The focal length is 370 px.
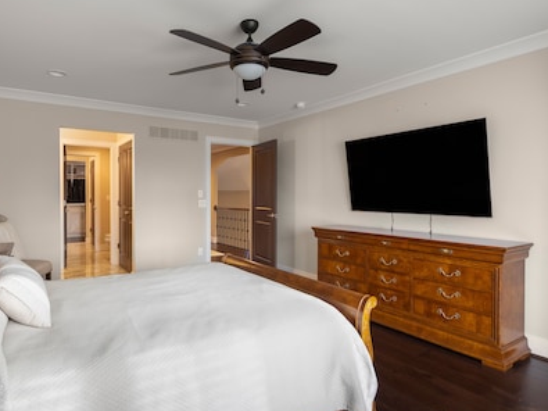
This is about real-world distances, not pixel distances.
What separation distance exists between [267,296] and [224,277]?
575mm

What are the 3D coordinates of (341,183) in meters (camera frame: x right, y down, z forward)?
(0.84, -0.29, 4.85)

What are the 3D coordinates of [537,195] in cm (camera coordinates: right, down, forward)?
(213, -10, 330)

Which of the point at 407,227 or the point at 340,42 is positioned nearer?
the point at 340,42

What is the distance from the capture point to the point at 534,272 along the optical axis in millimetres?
3330

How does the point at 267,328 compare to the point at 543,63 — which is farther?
the point at 543,63

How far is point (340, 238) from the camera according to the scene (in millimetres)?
4168

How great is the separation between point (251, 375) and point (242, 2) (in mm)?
2187

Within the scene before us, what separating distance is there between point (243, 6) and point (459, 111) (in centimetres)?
243

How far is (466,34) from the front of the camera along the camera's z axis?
305 centimetres

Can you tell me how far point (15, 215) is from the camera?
4.09 meters

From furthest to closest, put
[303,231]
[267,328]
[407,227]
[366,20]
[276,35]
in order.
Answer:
[303,231], [407,227], [366,20], [276,35], [267,328]

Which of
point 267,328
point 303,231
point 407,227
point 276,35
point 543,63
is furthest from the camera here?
point 303,231

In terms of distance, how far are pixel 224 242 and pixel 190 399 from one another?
26.2 feet

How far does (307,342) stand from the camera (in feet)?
6.37

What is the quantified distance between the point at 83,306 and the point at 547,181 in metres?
3.58

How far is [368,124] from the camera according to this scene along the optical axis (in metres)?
4.51

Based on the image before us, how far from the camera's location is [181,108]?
16.6 ft

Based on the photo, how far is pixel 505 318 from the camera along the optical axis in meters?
3.12

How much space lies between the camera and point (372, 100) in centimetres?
446

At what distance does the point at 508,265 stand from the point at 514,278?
164mm

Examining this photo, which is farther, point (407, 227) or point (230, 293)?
point (407, 227)

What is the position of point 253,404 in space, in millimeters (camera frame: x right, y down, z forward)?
(-110, 918, 1748)
